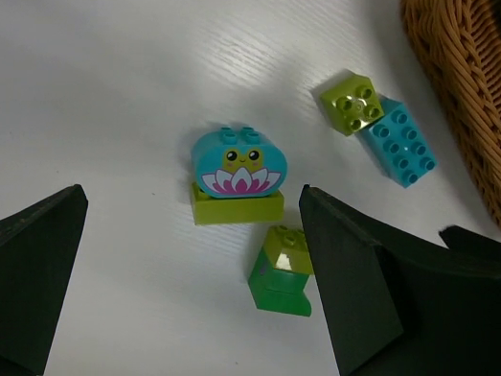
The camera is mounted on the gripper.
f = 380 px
Which is closer to the end-of-arm tool, the wicker tray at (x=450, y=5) or the light-blue frog brick at (x=236, y=163)? Return JSON. Answer: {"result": "light-blue frog brick"}
How far must you still advance to be level with the lime brick at (x=210, y=211) (millimetres)? Return JSON. Answer: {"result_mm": 52}
Where does the lime brick at (x=210, y=211) sit laterally compared with the fingertips (millimetres)? Return JSON. Use signs: + is right. Answer: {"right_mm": 8}
